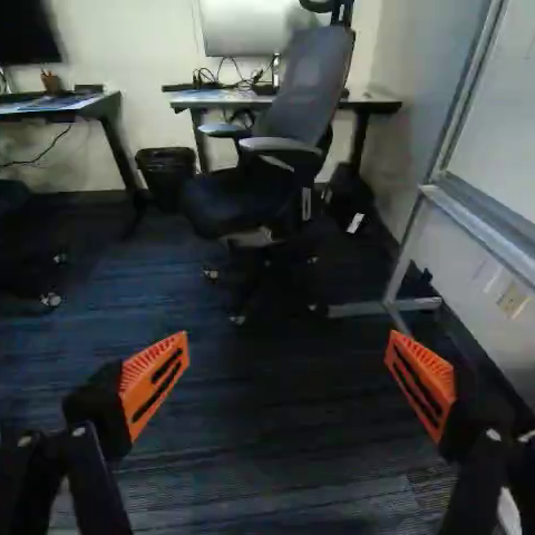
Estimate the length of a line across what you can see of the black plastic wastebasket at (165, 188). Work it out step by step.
Real span ~ 44.2 cm
Edges: (165, 147), (165, 211)
Apparent span = 211 - 147 = 64 px
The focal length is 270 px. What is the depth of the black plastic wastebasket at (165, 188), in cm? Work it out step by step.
Depth = focal length * real span / apparent span = 270 * 44.2 / 64 = 186.5 cm
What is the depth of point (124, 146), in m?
1.904
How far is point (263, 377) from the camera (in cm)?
105.0
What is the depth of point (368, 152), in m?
1.916
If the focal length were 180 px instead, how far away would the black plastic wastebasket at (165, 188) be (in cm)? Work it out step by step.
Depth = focal length * real span / apparent span = 180 * 44.2 / 64 = 124.3 cm
